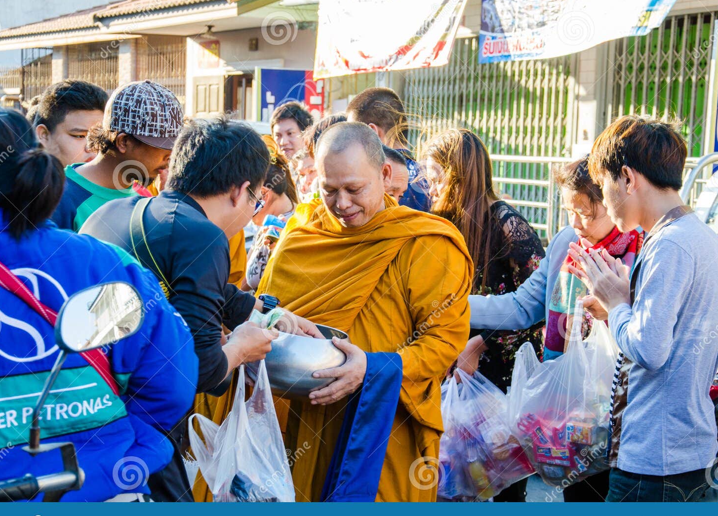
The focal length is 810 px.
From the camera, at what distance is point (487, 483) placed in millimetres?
3344

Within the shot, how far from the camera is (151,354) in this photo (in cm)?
183

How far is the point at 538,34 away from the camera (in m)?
8.15

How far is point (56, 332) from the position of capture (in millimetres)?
1458

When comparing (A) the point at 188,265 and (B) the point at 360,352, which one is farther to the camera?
(B) the point at 360,352

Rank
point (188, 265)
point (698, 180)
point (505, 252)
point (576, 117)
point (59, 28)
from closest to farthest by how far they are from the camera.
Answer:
point (188, 265) → point (505, 252) → point (698, 180) → point (576, 117) → point (59, 28)

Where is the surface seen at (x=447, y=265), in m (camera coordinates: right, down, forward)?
(0.31, 0.03, 2.85)

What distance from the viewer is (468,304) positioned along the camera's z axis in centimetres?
301

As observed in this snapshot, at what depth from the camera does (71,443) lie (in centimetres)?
168

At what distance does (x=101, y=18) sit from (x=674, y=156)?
16.0m

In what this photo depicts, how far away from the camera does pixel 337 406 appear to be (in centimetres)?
290

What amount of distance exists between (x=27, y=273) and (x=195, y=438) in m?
1.09

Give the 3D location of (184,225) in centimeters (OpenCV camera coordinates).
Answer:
(-47, -9, 220)

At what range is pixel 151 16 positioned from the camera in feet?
49.1

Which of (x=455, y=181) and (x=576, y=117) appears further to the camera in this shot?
(x=576, y=117)

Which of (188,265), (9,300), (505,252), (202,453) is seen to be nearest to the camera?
(9,300)

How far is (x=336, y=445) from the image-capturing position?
288 centimetres

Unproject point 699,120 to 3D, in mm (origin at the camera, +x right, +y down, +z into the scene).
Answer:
(3384, -1364, 8117)

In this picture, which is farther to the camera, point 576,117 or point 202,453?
point 576,117

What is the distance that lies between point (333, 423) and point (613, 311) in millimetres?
1042

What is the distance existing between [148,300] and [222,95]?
15.0 meters

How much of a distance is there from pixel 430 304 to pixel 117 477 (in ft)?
4.40

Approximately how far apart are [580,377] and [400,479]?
0.82 m
